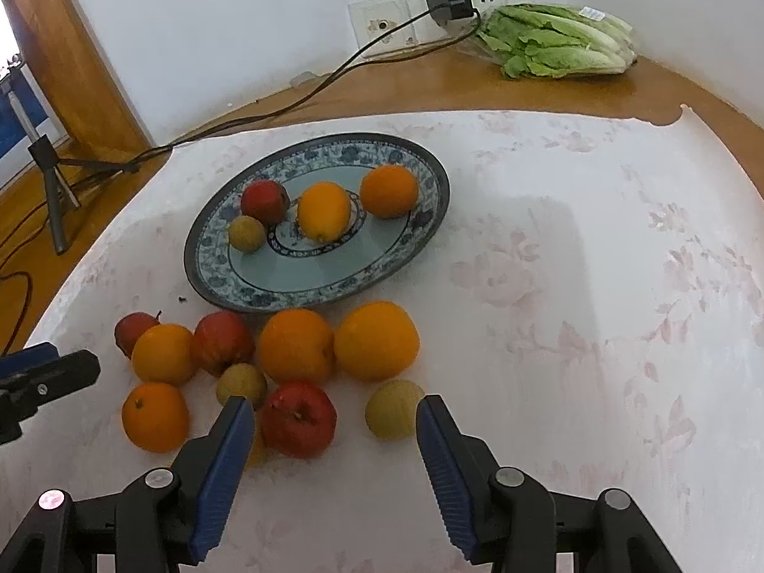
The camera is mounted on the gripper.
Query: For a two-finger grasp, how wide is the red apple?
Result: About 3.0 cm, judging by the image.
Query: how far away is the red apple from the camera in this shot
Result: That's 13.9 cm.
Query: How do the orange and the small yellow-green fruit compare, which is closer to the camera?
Result: The small yellow-green fruit is closer.
